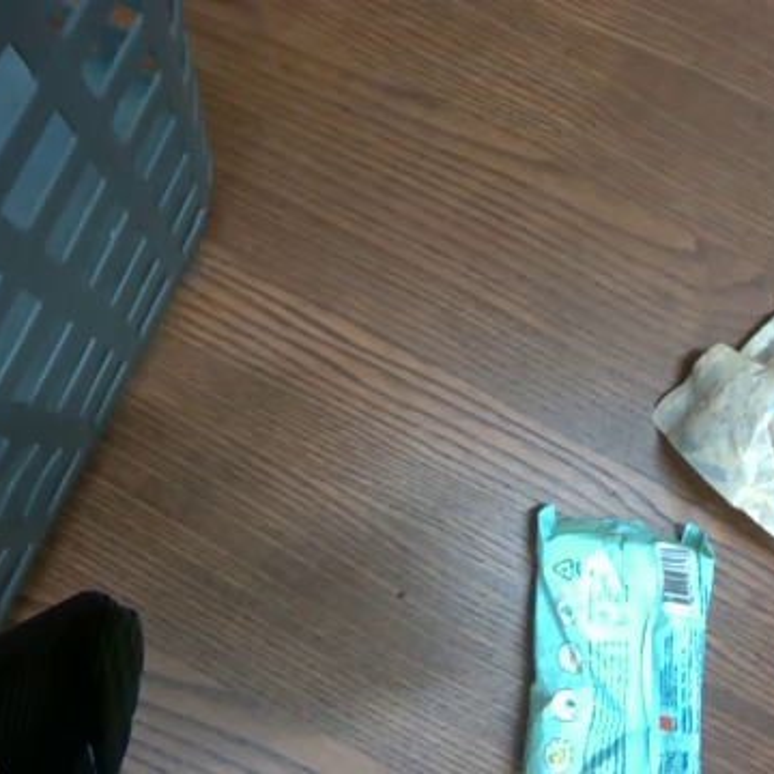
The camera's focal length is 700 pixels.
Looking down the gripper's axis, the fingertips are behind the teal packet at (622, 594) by 16 cm.
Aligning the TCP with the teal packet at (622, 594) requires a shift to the right.
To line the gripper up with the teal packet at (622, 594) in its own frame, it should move 7 cm right and 14 cm down.
